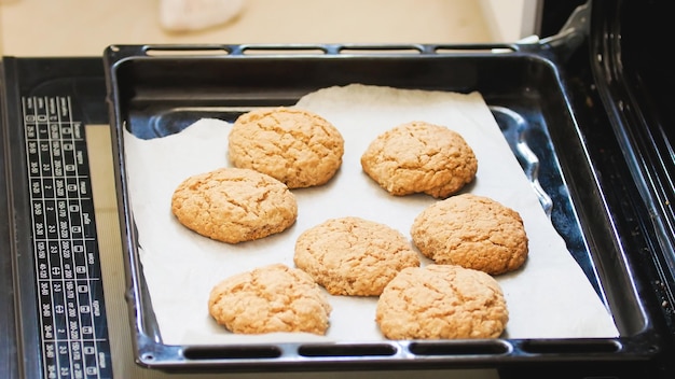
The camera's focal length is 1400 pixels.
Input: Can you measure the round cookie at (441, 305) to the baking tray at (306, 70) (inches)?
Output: ~12.4 in.
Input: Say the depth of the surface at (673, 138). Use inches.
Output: ~45.3 in.
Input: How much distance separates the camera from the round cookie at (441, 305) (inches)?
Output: ~40.1 in.
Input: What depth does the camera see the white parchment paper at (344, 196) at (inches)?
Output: ~46.0 in.
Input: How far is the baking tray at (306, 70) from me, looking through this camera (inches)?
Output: ~49.1 in.
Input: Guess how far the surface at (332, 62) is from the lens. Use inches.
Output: ~49.0 in.
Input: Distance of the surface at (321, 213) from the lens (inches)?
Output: ~45.3 in.
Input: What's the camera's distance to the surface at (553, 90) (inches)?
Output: ~48.9 in.
